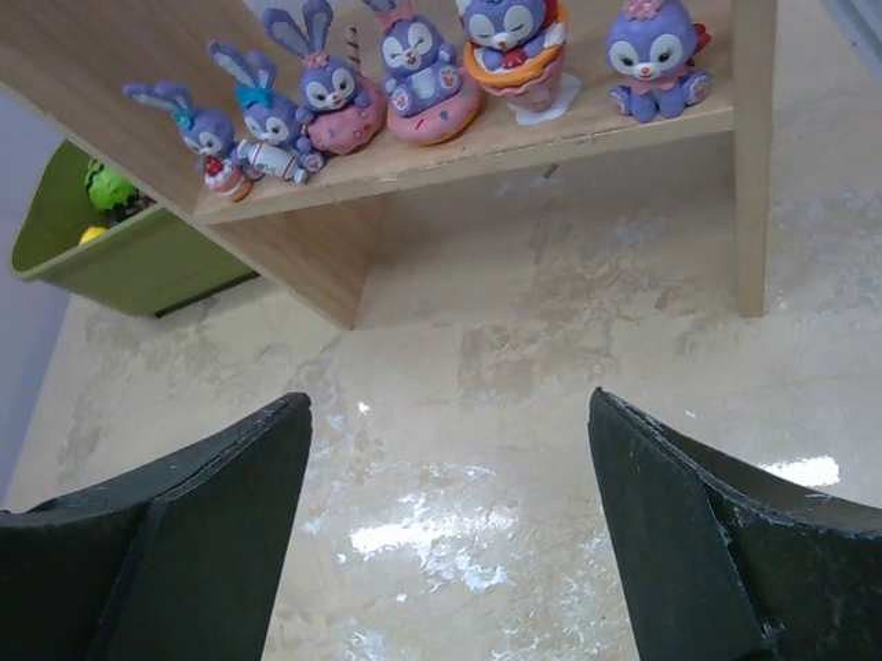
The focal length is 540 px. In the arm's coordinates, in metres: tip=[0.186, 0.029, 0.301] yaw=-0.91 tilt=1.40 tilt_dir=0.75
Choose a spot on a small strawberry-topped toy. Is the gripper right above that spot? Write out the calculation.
Small strawberry-topped toy: at (653, 40)
Going straight down, the gripper lands at: (639, 545)
Error right in the picture ≈ 0.077 m
Error up in the picture ≈ 0.151 m
Picture right, in the arm's axes = (cos(yaw), sin(yaw)) = (cos(-0.91), sin(-0.91)) = (0.614, -0.790)
Picture up, in the arm's axes = (-sin(yaw), cos(yaw)) = (0.790, 0.614)
Move = error right * picture right + error up * picture up = 0.077 * (0.614, -0.790) + 0.151 * (0.790, 0.614) = (0.167, 0.032) m
Goal = tip + move = (0.186, 0.029) + (0.167, 0.032) = (0.353, 0.061) m
Distance to move = sqrt(0.167^2 + 0.032^2) = 0.170 m
Lined up (within 0.02 m)? 0.170 >= 0.02, so no
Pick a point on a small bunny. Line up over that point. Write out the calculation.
Small bunny: at (423, 79)
Going straight down, the gripper lands at: (639, 545)
Error right in the picture ≈ -0.037 m
Error up in the picture ≈ 0.216 m
Picture right, in the arm's axes = (cos(yaw), sin(yaw)) = (cos(-0.91), sin(-0.91)) = (0.614, -0.790)
Picture up, in the arm's axes = (-sin(yaw), cos(yaw)) = (0.790, 0.614)
Move = error right * picture right + error up * picture up = -0.037 * (0.614, -0.790) + 0.216 * (0.790, 0.614) = (0.148, 0.162) m
Goal = tip + move = (0.186, 0.029) + (0.148, 0.162) = (0.334, 0.191) m
Distance to move = sqrt(0.148^2 + 0.162^2) = 0.219 m
Lined up to begin with (within 0.02 m)? 0.219 >= 0.02, so no
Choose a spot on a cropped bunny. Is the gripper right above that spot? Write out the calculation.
Cropped bunny: at (207, 131)
Going straight down, the gripper lands at: (639, 545)
Error right in the picture ≈ -0.190 m
Error up in the picture ≈ 0.235 m
Picture right, in the arm's axes = (cos(yaw), sin(yaw)) = (cos(-0.91), sin(-0.91)) = (0.614, -0.790)
Picture up, in the arm's axes = (-sin(yaw), cos(yaw)) = (0.790, 0.614)
Move = error right * picture right + error up * picture up = -0.190 * (0.614, -0.790) + 0.235 * (0.790, 0.614) = (0.069, 0.294) m
Goal = tip + move = (0.186, 0.029) + (0.069, 0.294) = (0.255, 0.323) m
Distance to move = sqrt(0.069^2 + 0.294^2) = 0.302 m
Lined up (within 0.02 m)? 0.302 >= 0.02, so no
